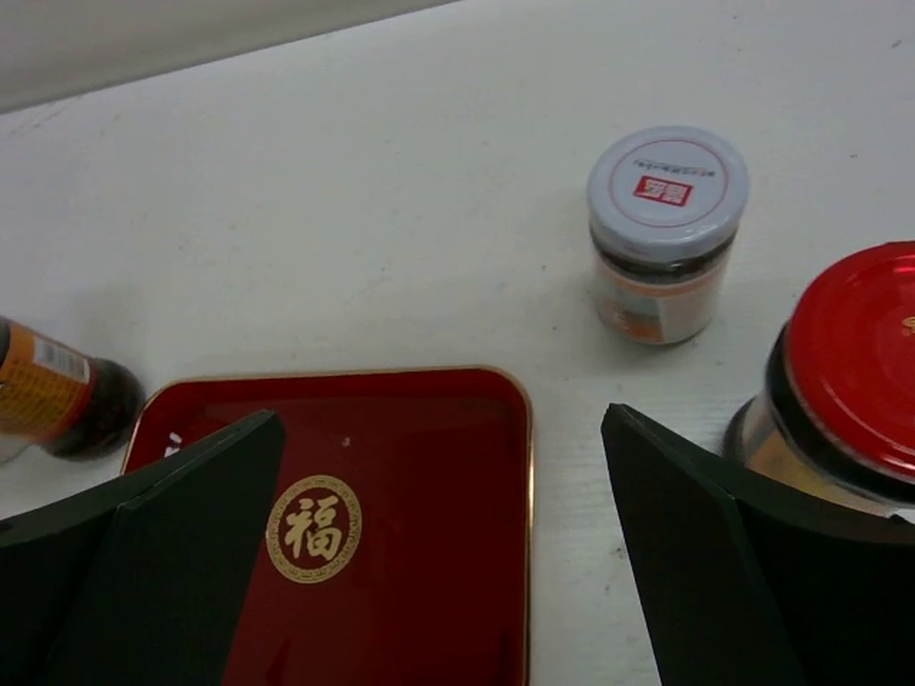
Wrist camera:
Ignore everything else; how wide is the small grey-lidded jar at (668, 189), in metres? roughly 0.059 metres
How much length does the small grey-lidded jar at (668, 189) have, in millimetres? Looks like 100 millimetres.
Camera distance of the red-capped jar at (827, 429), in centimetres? It's about 14.1 centimetres away.
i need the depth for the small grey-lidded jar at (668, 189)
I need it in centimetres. 22.3 centimetres from the camera.
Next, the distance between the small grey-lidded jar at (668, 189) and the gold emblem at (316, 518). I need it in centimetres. roughly 23.6 centimetres
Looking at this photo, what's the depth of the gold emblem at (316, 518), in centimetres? Depth: 30.1 centimetres.
